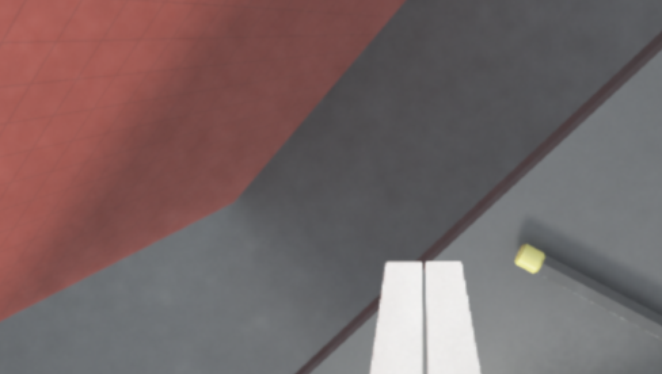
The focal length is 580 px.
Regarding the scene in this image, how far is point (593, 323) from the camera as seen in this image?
218 mm

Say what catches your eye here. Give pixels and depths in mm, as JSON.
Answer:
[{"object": "pencil", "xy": [626, 309], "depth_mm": 203}]

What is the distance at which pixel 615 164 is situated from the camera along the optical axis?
0.655ft

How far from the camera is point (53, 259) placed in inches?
33.19

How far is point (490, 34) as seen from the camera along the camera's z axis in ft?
3.492

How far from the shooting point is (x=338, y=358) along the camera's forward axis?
0.269 m

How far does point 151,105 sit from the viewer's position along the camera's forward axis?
0.682 m

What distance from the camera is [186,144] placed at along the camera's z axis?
0.862m
